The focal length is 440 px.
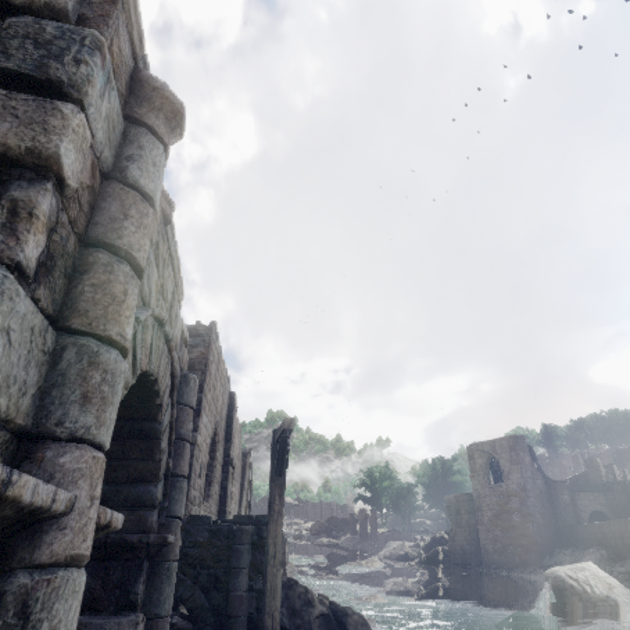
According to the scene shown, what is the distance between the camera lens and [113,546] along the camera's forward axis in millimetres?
6423

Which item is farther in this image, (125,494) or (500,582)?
(500,582)

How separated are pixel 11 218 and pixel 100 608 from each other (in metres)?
6.03

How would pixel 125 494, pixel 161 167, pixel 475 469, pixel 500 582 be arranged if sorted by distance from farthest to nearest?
pixel 475 469 → pixel 500 582 → pixel 125 494 → pixel 161 167

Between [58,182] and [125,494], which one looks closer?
[58,182]

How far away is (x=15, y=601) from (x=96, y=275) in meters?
1.81

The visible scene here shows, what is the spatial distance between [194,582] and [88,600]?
219 inches

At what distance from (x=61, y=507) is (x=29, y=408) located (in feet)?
1.79

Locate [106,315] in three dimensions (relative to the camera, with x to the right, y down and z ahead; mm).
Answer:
(-1329, 10, 2955)

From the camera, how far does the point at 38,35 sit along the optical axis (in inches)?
115

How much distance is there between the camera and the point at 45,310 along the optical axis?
262 cm

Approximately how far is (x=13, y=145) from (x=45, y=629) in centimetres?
247

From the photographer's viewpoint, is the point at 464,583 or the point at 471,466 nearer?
the point at 464,583

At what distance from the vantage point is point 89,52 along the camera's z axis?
2.96 meters

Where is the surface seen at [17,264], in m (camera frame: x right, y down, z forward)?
(-1.45, -0.24, 2.29)

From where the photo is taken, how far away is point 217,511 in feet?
65.4

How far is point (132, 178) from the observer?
3.48 m

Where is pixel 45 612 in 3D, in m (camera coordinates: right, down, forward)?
(-1.30, 1.45, 2.22)

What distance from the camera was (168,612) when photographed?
22.7 feet

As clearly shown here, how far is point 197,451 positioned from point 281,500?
4928 mm

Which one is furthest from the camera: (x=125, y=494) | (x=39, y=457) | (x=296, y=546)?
(x=296, y=546)

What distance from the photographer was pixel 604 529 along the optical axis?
34.2 m

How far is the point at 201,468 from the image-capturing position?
1519cm
